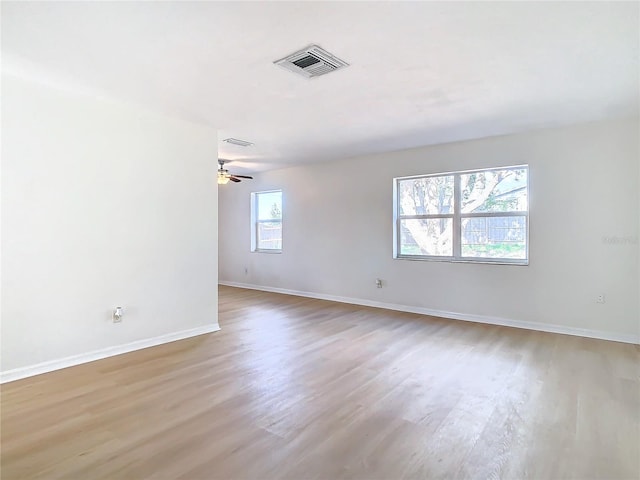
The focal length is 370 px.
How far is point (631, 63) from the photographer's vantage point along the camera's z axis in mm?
2705

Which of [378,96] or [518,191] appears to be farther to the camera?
[518,191]

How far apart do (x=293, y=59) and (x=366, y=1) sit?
78 centimetres

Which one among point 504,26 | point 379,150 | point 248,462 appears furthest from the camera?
point 379,150

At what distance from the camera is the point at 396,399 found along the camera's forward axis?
2594 millimetres

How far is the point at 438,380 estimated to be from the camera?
2943 mm

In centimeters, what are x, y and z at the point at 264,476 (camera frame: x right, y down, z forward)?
(-27, 114, 176)

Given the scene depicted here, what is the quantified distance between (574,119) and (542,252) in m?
1.56

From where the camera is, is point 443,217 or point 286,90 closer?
point 286,90

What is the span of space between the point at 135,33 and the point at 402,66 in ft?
6.02

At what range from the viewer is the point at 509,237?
479 centimetres

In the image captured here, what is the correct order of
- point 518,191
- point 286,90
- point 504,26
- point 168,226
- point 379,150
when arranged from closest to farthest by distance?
point 504,26 < point 286,90 < point 168,226 < point 518,191 < point 379,150

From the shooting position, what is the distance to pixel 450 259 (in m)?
5.25

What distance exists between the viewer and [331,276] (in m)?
6.49

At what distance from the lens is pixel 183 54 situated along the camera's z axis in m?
2.55

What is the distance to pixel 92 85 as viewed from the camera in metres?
3.11

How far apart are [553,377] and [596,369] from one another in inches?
20.6

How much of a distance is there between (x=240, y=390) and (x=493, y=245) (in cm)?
380

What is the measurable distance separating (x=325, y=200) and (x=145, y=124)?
3.40 m

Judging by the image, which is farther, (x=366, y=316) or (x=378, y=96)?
(x=366, y=316)

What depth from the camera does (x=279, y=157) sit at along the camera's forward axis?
6.15 m

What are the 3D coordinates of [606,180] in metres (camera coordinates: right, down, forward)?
(3.23, -0.67, 4.12)

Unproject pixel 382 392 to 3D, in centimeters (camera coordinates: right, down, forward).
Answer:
(46, 113, 271)
